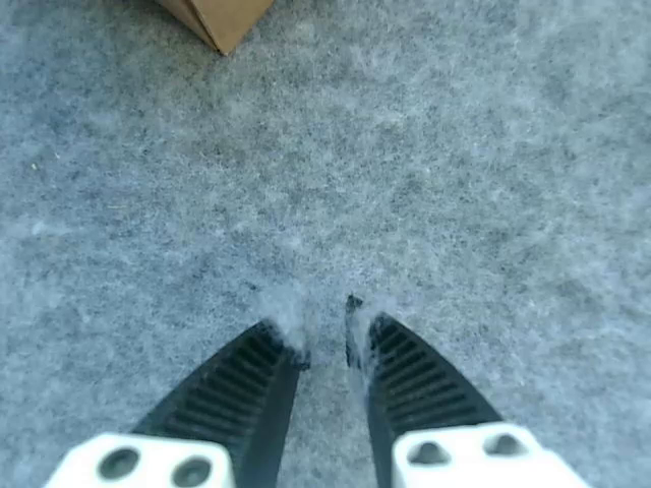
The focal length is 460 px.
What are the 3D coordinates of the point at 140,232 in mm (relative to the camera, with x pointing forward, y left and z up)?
(140, 56, 3)

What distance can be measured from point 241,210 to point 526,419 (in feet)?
0.329

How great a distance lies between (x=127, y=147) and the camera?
0.141 meters

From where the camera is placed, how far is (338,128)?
135 mm

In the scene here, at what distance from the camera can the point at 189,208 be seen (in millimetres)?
139

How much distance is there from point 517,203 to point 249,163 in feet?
0.256

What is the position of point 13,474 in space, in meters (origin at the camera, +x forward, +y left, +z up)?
(0.142, 0.097, -0.072)

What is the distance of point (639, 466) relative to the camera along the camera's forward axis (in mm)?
125

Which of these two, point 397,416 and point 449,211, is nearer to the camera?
point 397,416

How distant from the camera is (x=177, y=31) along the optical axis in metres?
0.141

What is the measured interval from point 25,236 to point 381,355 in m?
0.117

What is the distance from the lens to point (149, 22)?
142 mm

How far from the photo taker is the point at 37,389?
0.141 meters

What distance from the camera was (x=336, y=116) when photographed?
0.135 meters

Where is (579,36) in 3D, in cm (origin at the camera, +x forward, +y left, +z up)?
(12.9, -7.1, 5.8)

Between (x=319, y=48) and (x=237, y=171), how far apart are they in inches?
1.70

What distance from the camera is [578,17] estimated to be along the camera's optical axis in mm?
129

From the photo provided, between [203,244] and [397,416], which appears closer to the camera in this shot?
[397,416]

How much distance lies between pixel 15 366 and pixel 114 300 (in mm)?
38

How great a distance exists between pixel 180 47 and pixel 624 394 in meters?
0.162
